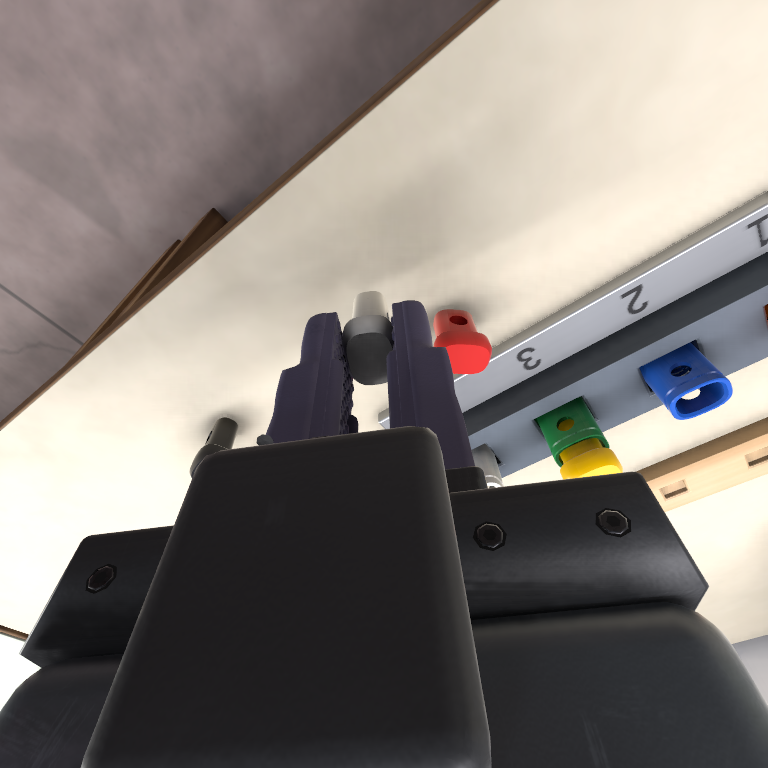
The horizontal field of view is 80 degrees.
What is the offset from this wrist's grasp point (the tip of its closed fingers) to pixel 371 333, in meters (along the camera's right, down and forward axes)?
(0.000, -0.001, -0.015)

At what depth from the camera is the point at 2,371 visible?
1.17 meters

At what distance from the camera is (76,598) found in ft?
0.23

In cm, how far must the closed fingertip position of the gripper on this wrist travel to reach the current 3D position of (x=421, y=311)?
2.5

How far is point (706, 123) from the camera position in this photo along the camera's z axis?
16.8 centimetres

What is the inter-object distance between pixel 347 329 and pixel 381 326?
0.01 metres

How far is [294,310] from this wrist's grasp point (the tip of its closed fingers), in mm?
67

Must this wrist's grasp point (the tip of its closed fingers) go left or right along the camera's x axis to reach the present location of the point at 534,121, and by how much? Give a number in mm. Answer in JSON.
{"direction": "right", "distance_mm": 59}

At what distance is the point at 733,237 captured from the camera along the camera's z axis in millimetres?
187

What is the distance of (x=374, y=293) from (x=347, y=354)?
1.23 inches

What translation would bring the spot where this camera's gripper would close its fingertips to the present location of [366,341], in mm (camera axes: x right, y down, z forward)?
(-1, 1, -13)

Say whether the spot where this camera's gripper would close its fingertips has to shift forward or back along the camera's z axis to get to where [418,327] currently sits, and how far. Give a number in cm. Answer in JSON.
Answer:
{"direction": "back", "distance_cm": 2.4}

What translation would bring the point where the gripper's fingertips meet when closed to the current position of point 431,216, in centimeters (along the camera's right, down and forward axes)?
(2.4, -5.4, 2.8)

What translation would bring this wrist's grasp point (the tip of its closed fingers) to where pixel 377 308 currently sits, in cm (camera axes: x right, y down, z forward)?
(0.2, -1.2, 0.0)

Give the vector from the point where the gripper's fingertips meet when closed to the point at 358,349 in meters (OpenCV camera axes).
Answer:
(-0.004, 0.004, -0.011)

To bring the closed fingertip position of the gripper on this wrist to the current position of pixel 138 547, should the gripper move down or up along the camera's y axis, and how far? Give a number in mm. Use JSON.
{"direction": "down", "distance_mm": 42}

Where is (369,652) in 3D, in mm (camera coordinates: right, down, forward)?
(-1, 22, 37)

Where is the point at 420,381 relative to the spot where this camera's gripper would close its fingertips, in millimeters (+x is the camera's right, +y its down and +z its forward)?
(13, 14, -45)

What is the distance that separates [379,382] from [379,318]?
0.88 inches

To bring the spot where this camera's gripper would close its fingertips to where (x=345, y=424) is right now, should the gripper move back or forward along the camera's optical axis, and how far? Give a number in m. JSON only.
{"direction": "back", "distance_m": 0.021}
